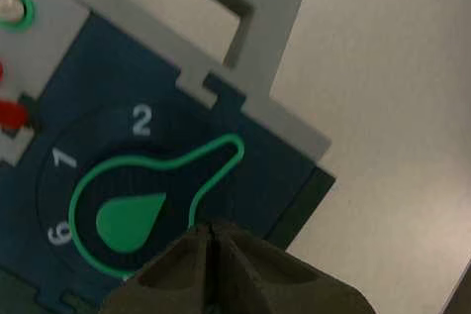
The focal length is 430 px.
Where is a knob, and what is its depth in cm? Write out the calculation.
Pixel: (143, 210)
Endpoints: (77, 250), (207, 143)
Span in pixels = √((207 - 77)² + (250 - 143)²) = 168 px
Physical span ≈ 5.9 cm
Depth = focal length × physical span / span in pixels = 430 × 5.9 / 168 = 15.1 cm
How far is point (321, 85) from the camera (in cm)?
24.4
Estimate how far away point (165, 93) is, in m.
0.154
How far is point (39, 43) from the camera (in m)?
0.148
